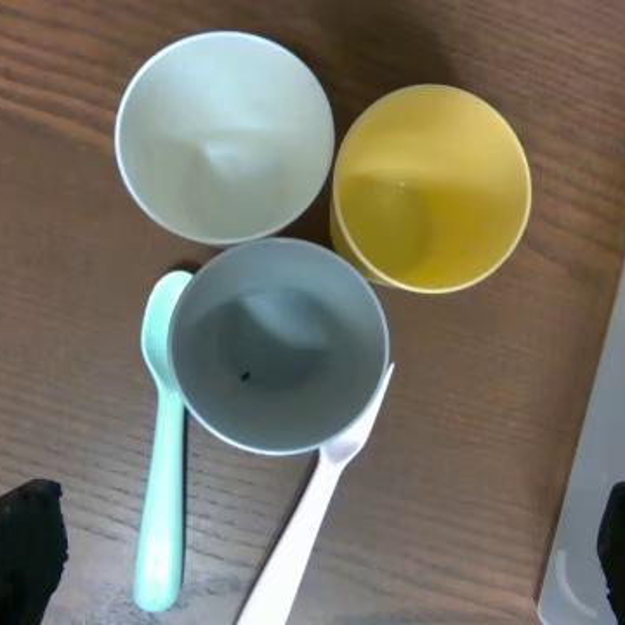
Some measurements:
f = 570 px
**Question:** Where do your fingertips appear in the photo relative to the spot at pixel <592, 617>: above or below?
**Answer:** Above

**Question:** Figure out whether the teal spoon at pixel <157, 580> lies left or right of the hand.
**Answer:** Left

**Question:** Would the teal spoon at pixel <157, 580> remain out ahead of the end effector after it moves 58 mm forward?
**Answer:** Yes

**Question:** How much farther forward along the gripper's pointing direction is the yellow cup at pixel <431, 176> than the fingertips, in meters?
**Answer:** 0.206 m

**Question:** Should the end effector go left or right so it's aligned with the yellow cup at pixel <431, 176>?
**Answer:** Right

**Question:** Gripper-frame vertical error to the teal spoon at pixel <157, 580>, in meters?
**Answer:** Down: 0.158 m

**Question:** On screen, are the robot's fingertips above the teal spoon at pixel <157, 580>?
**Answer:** Yes

